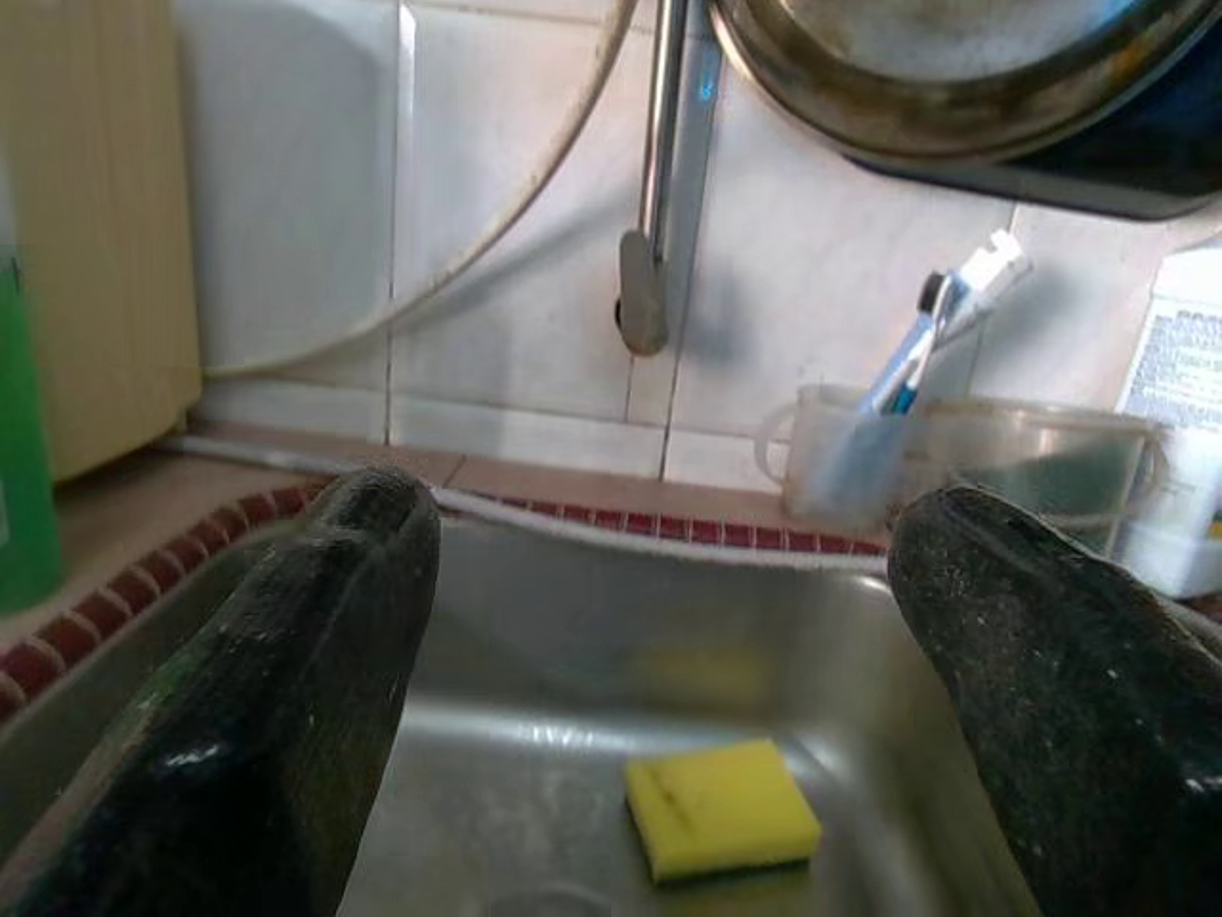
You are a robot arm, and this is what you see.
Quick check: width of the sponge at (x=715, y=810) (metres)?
0.07 m

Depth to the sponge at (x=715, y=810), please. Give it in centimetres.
43 cm

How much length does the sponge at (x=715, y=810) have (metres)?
0.10 m

